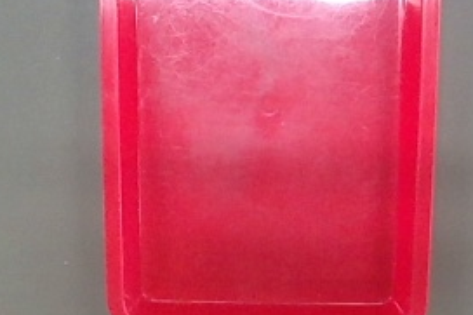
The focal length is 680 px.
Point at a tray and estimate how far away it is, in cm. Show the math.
Position in the image: (268, 138)
Opposite edges: (103, 137), (435, 137)
Span in pixels = 435 − 103 = 332 px
Actual span ≈ 26.4 cm
Distance = focal length × actual span ÷ span in pixels = 680 × 26.4 ÷ 332 = 54.1 cm
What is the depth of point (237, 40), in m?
0.55
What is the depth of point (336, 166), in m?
0.56
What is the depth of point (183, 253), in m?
0.58
